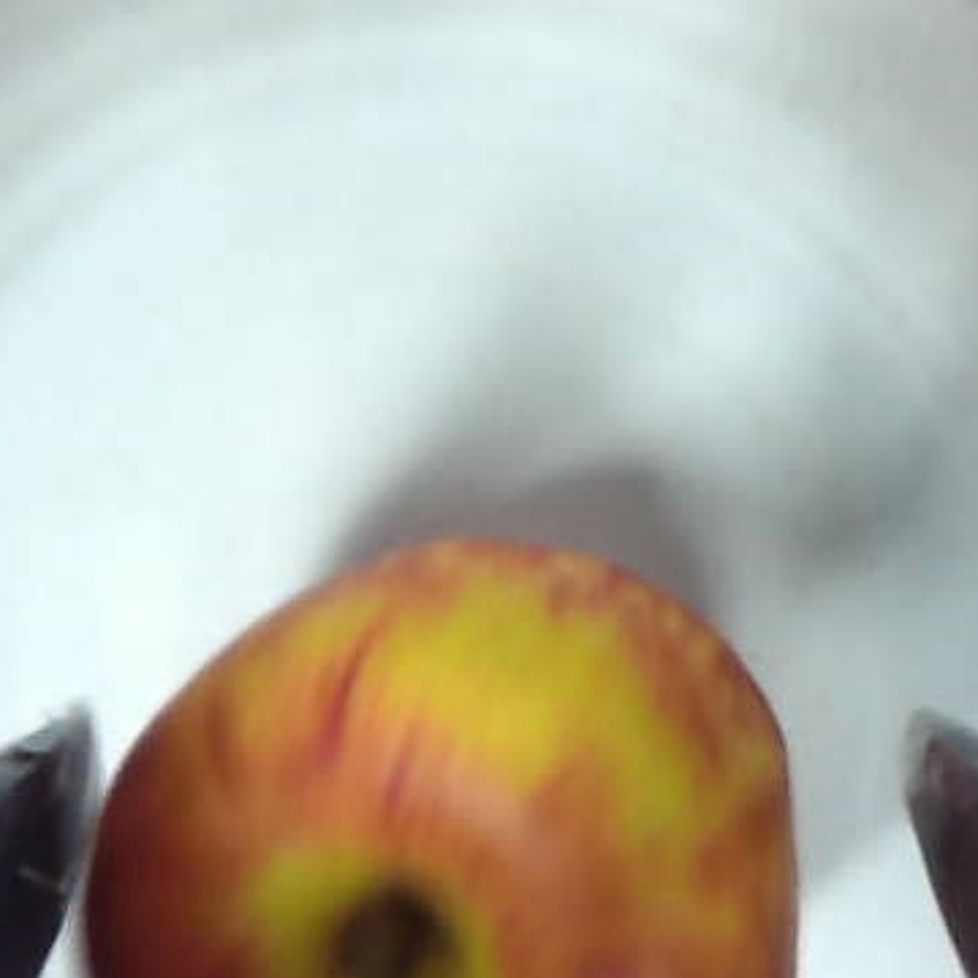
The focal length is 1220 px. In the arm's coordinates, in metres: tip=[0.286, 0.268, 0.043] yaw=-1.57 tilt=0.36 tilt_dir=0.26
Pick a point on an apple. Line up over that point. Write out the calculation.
Apple: pixel (463, 870)
Where the gripper would land: (506, 746)
Gap right in the image ≈ 0.000 m
Gap up in the image ≈ -0.003 m
Image right, in the arm's axes = (cos(yaw), sin(yaw)) = (cos(-1.57), sin(-1.57)) = (0.001, -1.000)
Image up, in the arm's axes = (-sin(yaw), cos(yaw)) = (1.000, 0.001)
Move = gap right · image right + gap up · image up = 0.000 · (0.001, -1.000) + (-0.003) · (1.000, 0.001) = (-0.003, 0.000) m
Goal = tip + move = (0.286, 0.268) + (-0.003, 0.000) = (0.283, 0.268) m
Length of the move = √((-0.003)² + 0.000²) = 0.003 m
Lined up to begin with (within 0.02 m)? 0.003 < 0.02, so yes
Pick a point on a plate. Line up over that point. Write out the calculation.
Plate: pixel (436, 188)
Where the gripper would land: (506, 746)
Gap right in the image ≈ -0.012 m
Gap up in the image ≈ 0.066 m
Image right, in the arm's axes = (cos(yaw), sin(yaw)) = (cos(-1.57), sin(-1.57)) = (0.001, -1.000)
Image up, in the arm's axes = (-sin(yaw), cos(yaw)) = (1.000, 0.001)
Move = gap right · image right + gap up · image up = -0.012 · (0.001, -1.000) + 0.066 · (1.000, 0.001) = (0.066, 0.012) m
Goal = tip + move = (0.286, 0.268) + (0.066, 0.012) = (0.352, 0.280) m
Length of the move = √(0.066² + 0.012²) = 0.067 m
Lined up to begin with (within 0.02 m)? 0.067 ≥ 0.02, so no
